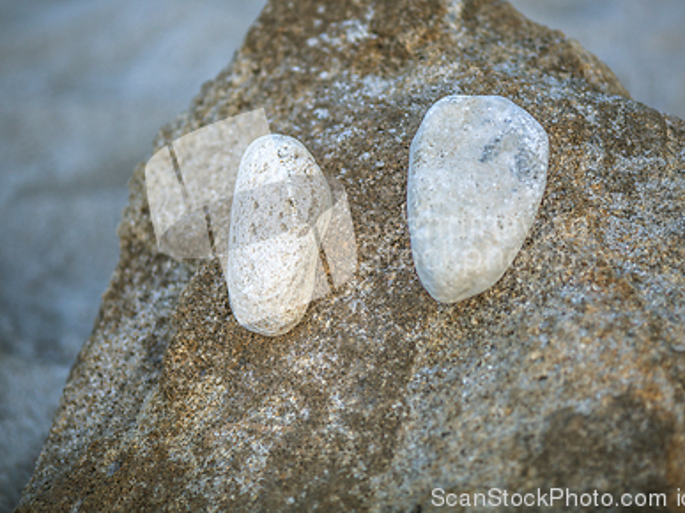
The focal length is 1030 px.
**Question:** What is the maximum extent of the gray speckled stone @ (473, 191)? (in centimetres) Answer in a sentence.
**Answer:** Tip to tip, the gray speckled stone @ (473, 191) measures about 5.3 centimetres.

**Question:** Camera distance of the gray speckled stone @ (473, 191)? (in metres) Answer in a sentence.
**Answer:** The distance between the lens and the gray speckled stone @ (473, 191) is 0.258 metres.

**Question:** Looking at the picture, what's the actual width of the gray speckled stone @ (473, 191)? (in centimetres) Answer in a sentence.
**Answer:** The width across the gray speckled stone @ (473, 191) works out to 3.4 centimetres.

